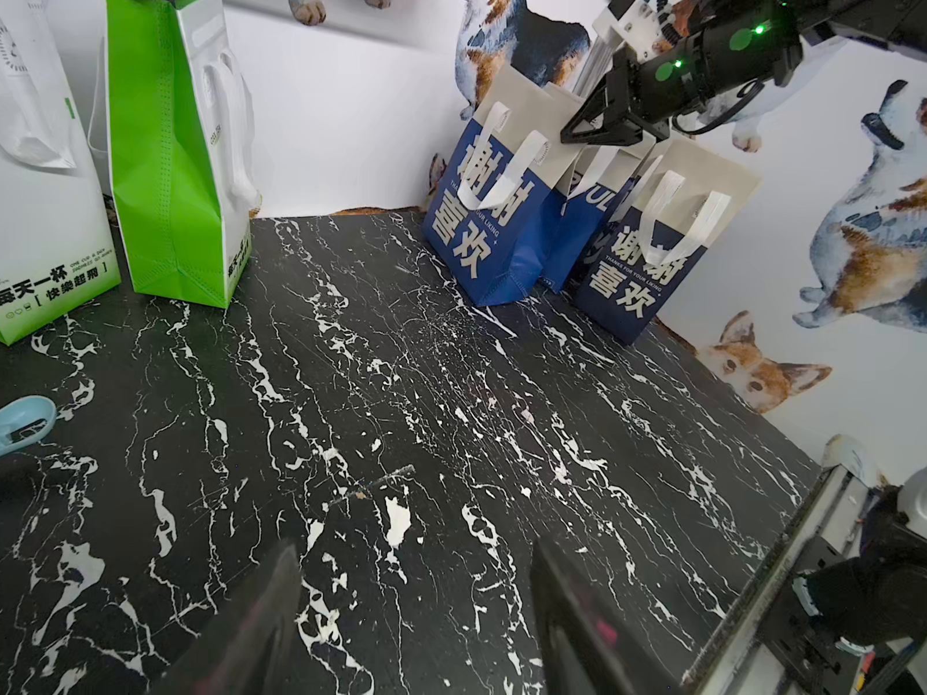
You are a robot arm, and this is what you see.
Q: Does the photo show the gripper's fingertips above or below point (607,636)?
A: Above
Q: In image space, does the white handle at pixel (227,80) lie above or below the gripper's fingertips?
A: Above
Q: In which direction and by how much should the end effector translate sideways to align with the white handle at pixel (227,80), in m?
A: 0.163 metres to the left
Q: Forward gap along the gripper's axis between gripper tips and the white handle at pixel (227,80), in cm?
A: Around 32.7 centimetres
